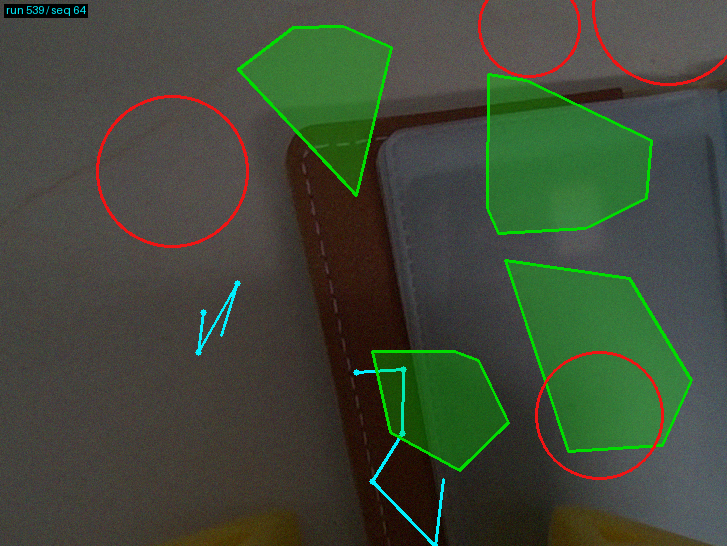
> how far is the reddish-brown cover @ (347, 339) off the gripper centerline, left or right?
Left: 0.012 m
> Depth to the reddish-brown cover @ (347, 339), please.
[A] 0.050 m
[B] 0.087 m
B
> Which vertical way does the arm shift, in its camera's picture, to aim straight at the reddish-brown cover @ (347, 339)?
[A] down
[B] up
B
